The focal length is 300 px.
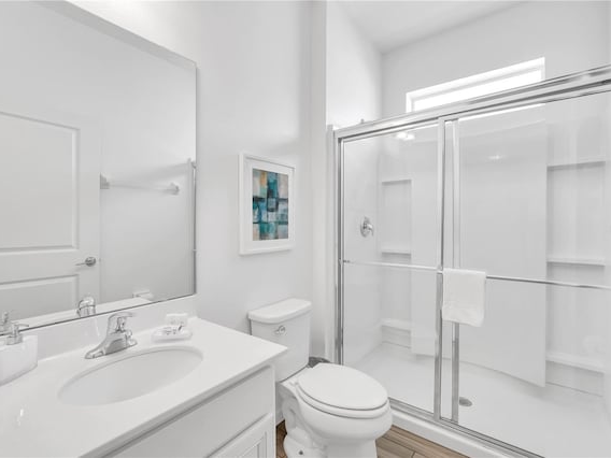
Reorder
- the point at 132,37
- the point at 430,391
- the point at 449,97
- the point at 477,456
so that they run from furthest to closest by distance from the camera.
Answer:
1. the point at 449,97
2. the point at 430,391
3. the point at 477,456
4. the point at 132,37

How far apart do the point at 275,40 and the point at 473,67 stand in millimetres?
1635

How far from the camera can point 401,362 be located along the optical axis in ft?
6.94

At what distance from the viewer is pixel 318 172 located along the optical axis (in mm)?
2061

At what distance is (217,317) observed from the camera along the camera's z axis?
1.44 meters

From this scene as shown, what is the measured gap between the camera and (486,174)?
1757mm

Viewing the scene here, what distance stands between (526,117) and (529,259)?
78 cm

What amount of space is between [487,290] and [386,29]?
7.01ft

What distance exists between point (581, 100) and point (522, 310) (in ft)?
3.88

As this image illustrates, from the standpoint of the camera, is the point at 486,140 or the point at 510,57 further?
the point at 510,57

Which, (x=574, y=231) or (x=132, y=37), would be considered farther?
(x=574, y=231)

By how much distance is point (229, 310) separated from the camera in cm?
150

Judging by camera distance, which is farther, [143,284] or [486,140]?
[486,140]

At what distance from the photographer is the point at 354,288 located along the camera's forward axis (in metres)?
2.11

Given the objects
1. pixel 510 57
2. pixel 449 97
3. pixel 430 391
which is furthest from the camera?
pixel 449 97

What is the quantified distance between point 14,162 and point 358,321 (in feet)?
6.49

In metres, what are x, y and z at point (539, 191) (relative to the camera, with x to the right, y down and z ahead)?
(1.30, -0.21, 1.66)

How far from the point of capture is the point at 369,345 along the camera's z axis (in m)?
2.18

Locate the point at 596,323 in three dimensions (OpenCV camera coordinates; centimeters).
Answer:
(148, 48, 152)

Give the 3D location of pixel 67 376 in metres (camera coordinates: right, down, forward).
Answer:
(-0.65, 0.41, 0.81)

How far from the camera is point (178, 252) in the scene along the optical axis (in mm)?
1273

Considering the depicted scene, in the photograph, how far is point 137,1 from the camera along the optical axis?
1124mm

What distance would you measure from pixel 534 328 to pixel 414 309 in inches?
26.7
